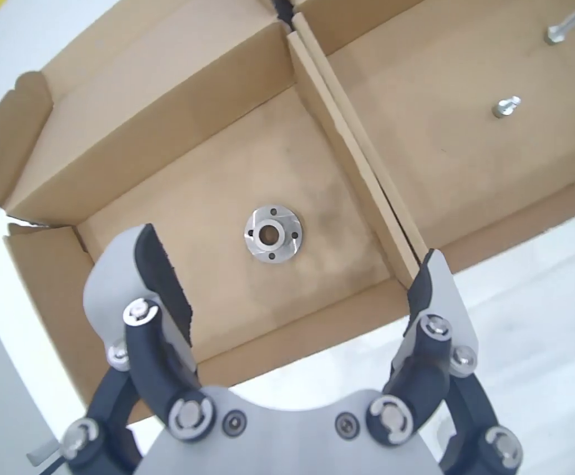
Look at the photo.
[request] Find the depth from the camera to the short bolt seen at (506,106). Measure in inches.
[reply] About 8 inches.
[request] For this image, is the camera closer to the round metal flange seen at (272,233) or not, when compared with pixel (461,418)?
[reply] No.
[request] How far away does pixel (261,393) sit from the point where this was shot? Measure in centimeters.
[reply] About 27 centimeters.
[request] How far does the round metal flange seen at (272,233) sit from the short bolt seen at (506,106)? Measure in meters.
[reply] About 0.22 meters.
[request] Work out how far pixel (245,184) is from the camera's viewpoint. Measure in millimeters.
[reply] About 261 millimeters.
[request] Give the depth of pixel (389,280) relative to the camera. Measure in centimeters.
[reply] About 24 centimeters.
